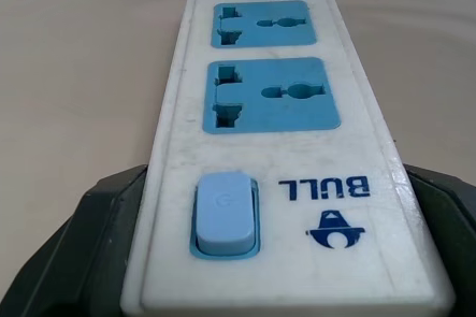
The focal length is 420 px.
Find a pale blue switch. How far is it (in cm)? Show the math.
Pixel: (226, 224)
Edge pixels: (196, 214), (254, 214)
Size in pixels = 254 - 196 = 58 px
True size: about 1.0 cm
Distance = focal length * true size / size in pixels = 420 * 1.0 / 58 = 7.2 cm
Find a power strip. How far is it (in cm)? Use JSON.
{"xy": [284, 261], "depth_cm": 7.3}
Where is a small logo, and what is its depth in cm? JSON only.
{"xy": [331, 222], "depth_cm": 7.8}
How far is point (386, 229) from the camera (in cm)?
7.6
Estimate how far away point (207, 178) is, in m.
0.083
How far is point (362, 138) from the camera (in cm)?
9.5
